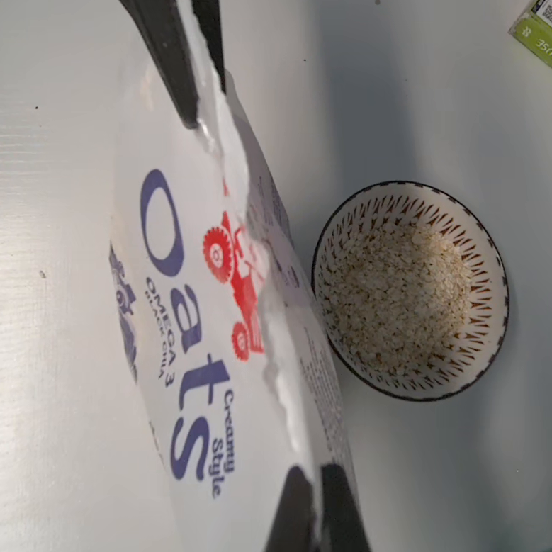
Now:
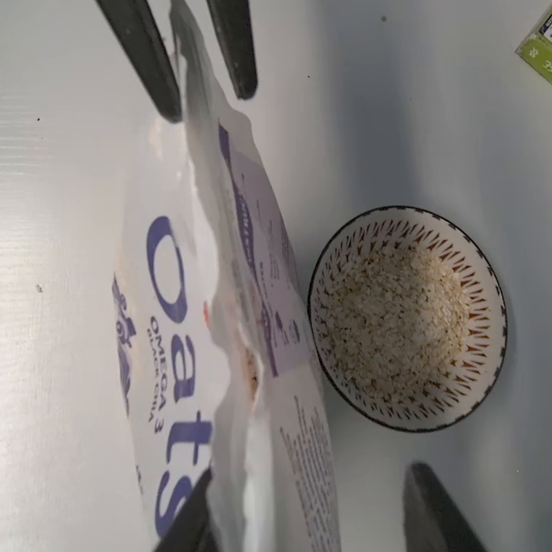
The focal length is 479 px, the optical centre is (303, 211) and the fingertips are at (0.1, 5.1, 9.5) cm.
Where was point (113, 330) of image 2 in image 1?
[113, 301]
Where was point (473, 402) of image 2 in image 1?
[478, 371]
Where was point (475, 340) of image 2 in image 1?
[478, 312]
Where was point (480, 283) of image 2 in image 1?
[481, 256]
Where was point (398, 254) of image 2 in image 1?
[399, 230]
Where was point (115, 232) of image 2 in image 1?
[108, 200]
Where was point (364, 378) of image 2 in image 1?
[369, 352]
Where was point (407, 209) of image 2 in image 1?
[406, 184]
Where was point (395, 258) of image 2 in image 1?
[396, 235]
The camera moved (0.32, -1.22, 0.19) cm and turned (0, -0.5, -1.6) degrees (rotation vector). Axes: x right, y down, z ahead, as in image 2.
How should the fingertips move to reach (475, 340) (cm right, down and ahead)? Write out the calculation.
Match in image 1: (478, 312)
Lens distortion: small, but non-square pixels can throw off triangulation
Depth by eye ≈ 29.1 cm
Right of the camera ≈ 10.4 cm
Down from the camera ≈ 7.3 cm
Offset = (right, down, depth) - fingertips = (10.4, 7.3, 29.1) - (0.1, 5.1, 9.5) = (10.3, 2.2, 19.6) cm
Between the fingers? no
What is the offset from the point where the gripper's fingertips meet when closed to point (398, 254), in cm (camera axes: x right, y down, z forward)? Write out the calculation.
Match in image 1: (399, 230)
Lens distortion: small, but non-square pixels can throw off triangulation
Depth by eye ≈ 30.6 cm
Right of the camera ≈ 6.1 cm
Down from the camera ≈ 2.5 cm
Offset = (right, down, depth) - fingertips = (6.1, 2.5, 30.6) - (0.1, 5.1, 9.5) = (6.0, -2.6, 21.1) cm
Between the fingers? no
